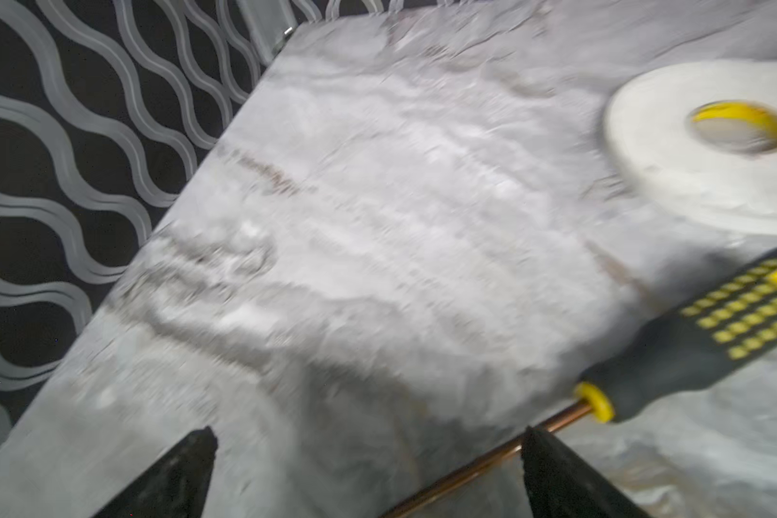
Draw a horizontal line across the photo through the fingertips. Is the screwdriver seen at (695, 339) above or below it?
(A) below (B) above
(B)
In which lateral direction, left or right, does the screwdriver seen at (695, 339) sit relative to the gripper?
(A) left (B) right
(B)
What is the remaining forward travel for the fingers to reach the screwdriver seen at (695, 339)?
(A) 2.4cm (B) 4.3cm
(A)
